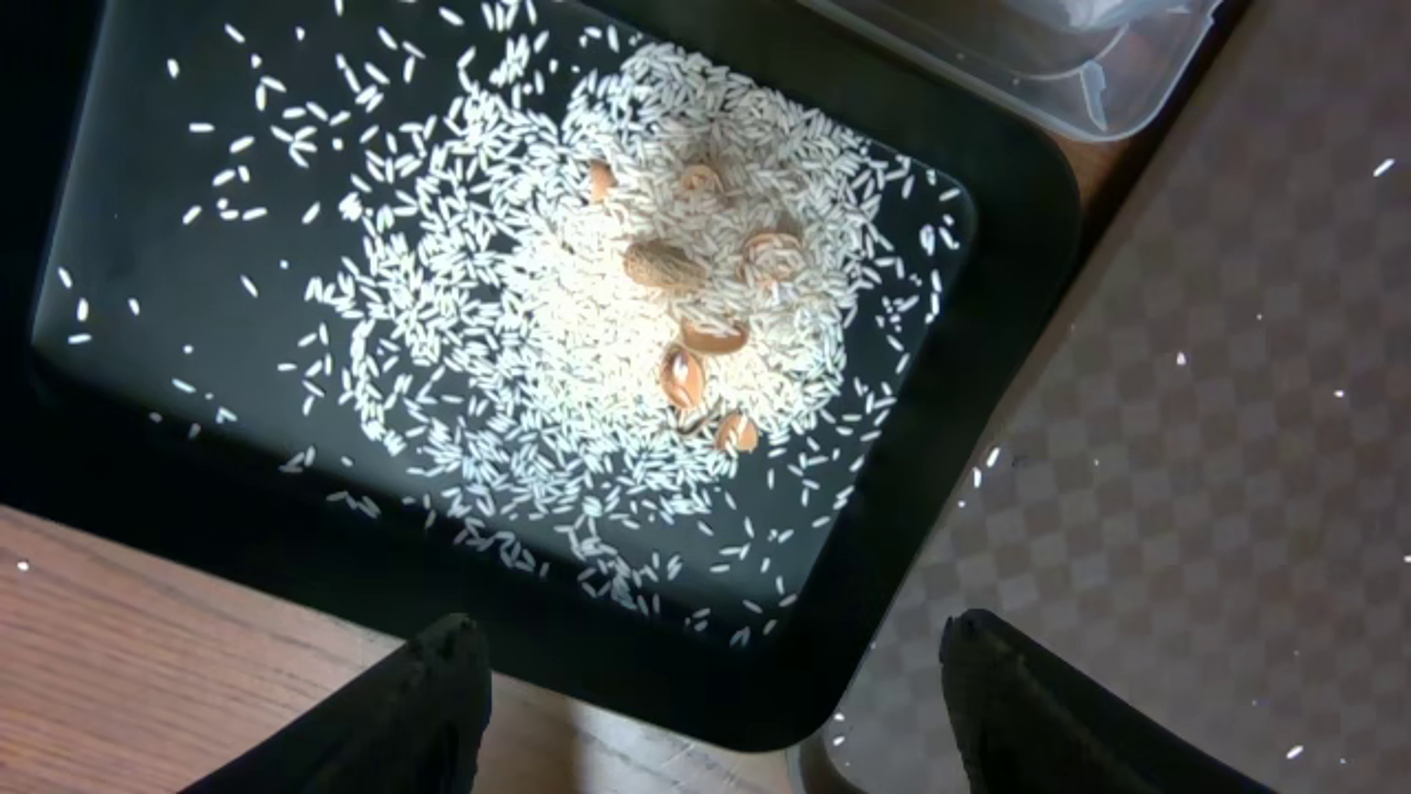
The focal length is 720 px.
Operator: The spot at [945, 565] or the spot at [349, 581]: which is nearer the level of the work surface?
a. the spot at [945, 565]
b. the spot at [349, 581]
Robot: a. the spot at [945, 565]
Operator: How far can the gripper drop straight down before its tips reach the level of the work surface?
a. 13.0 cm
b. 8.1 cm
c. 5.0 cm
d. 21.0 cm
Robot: a. 13.0 cm
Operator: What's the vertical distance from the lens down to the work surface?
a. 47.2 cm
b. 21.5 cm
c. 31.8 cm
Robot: b. 21.5 cm
